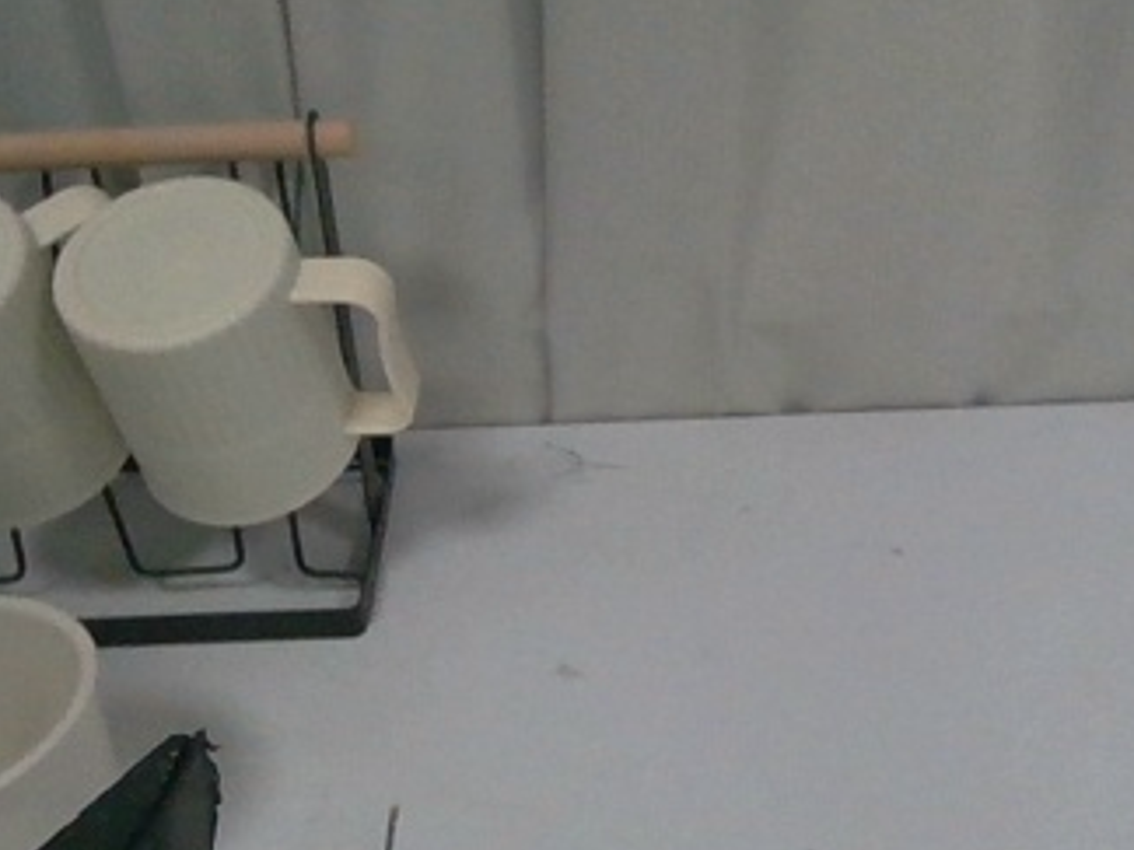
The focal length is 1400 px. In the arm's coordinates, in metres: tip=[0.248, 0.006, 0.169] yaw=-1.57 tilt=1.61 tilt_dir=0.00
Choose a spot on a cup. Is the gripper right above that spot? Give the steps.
Cup: at (197, 309)
Spot straight below the gripper: below the image
Offset right in the image ≈ -0.136 m
Offset up in the image ≈ 0.309 m
Image right, in the arm's axes = (cos(yaw), sin(yaw)) = (cos(-1.57), sin(-1.57)) = (0.001, -1.000)
Image up, in the arm's axes = (-sin(yaw), cos(yaw)) = (1.000, 0.001)
Move = offset right × image right + offset up × image up = -0.136 × (0.001, -1.000) + 0.309 × (1.000, 0.001) = (0.309, 0.136) m
Goal = tip + move = (0.248, 0.006) + (0.309, 0.136) = (0.557, 0.142) m
Length of the move = √(0.309² + 0.136²) = 0.338 m
Lined up (within 0.02 m)? 0.338 ≥ 0.02, so no
